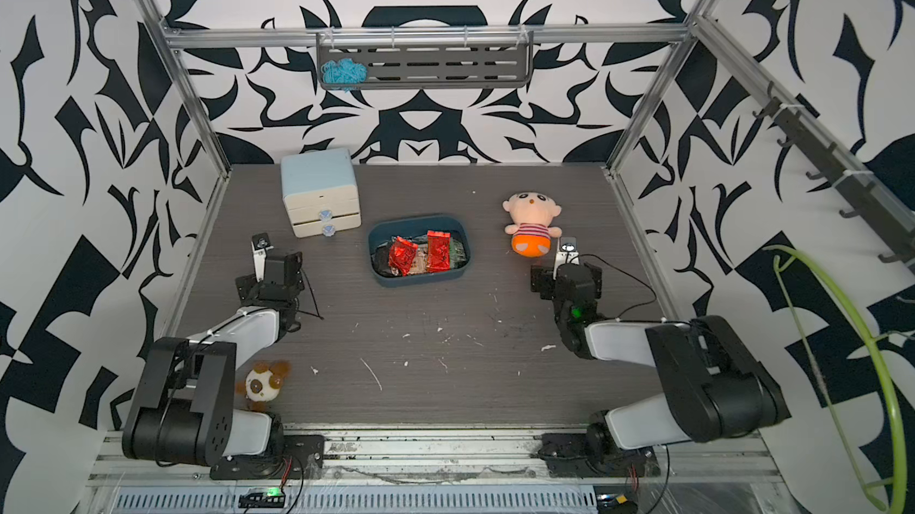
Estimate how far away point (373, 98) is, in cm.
109.4
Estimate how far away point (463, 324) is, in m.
0.922
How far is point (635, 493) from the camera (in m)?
0.716
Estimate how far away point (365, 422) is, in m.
0.795
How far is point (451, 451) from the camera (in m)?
0.766
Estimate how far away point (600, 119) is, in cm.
113.8
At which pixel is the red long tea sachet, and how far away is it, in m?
(438, 243), 0.993 m
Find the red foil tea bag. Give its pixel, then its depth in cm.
(402, 253), 94.6 cm
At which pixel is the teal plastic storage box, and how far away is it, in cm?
(381, 231), 101.2 cm
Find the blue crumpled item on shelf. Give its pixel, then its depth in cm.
(346, 72), 92.0 cm
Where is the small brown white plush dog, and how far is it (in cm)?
(262, 385), 80.2 cm
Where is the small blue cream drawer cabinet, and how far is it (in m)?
(319, 191), 0.967 m
